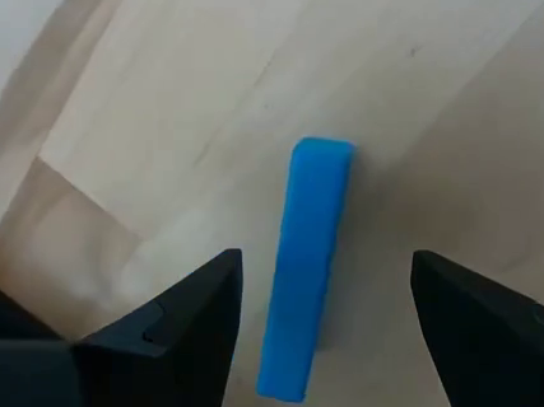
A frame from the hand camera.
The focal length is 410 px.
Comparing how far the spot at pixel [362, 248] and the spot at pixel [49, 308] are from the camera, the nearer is the spot at pixel [362, 248].
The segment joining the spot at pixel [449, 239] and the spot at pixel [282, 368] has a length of 0.064 meters.
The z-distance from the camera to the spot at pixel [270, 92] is 0.125 meters.
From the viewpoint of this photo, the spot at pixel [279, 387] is 0.124 meters away.
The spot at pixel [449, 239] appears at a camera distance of 0.127 meters.
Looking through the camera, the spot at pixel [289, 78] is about 0.123 meters away.
